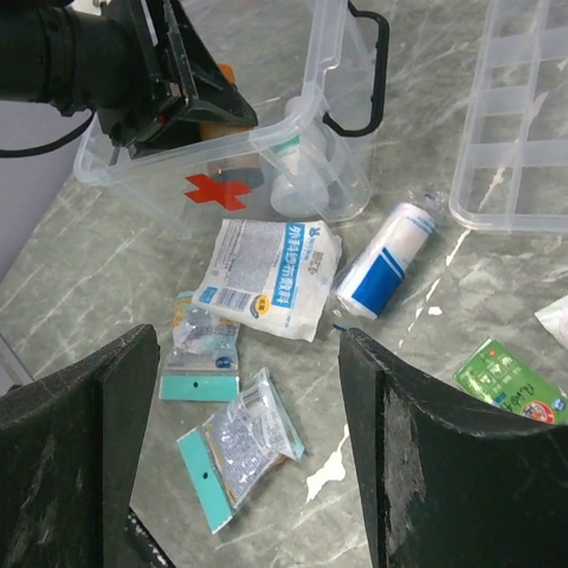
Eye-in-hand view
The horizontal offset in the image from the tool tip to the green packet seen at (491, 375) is 0.13 meters to the right.
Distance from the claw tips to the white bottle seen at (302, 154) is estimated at 0.19 meters.
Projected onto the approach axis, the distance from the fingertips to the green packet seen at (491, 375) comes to 0.04 meters.
